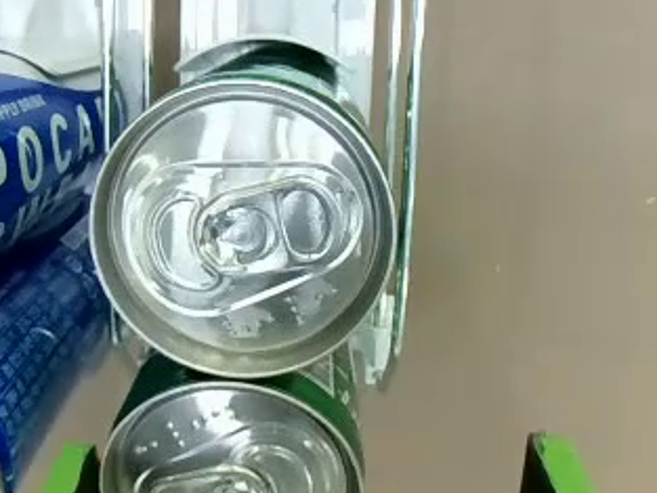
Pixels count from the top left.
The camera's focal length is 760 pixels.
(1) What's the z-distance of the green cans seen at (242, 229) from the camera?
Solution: From the viewpoint of this photo, the green cans seen at (242, 229) is 12.5 centimeters away.
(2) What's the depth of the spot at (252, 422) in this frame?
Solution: The spot at (252, 422) lies at roughly 13.6 centimeters from the camera.
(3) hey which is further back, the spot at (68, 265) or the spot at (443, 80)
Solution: Seen from the camera, of the spot at (68, 265) and the spot at (443, 80) the further one is the spot at (443, 80).
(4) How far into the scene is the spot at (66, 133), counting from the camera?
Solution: In this image, the depth of the spot at (66, 133) is roughly 18.3 centimeters.
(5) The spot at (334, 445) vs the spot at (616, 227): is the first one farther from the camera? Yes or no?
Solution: no
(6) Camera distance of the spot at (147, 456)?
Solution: The spot at (147, 456) lies at roughly 13.6 centimeters from the camera.
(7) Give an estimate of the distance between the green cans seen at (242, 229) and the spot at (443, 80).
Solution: The direct distance between the green cans seen at (242, 229) and the spot at (443, 80) works out to 15.4 centimeters.
